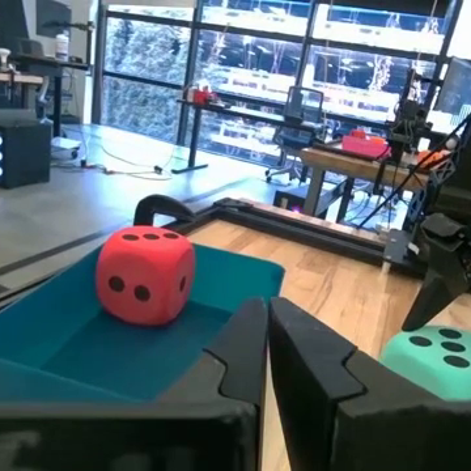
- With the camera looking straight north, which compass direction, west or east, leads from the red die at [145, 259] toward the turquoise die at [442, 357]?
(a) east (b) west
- a
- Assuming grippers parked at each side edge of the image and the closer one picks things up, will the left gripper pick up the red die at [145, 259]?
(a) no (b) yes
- b
